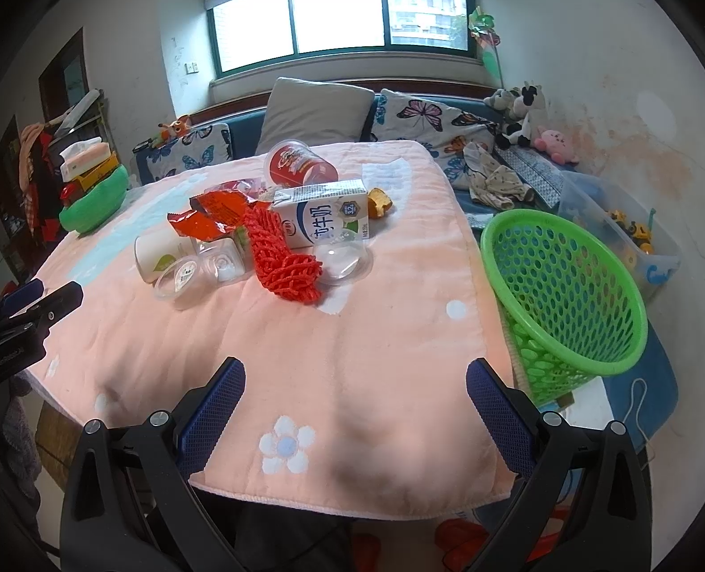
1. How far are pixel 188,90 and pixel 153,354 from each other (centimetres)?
Somewhere around 194.6 cm.
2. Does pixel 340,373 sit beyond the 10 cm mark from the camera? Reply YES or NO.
YES
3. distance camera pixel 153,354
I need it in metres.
I'd say 0.226 m.
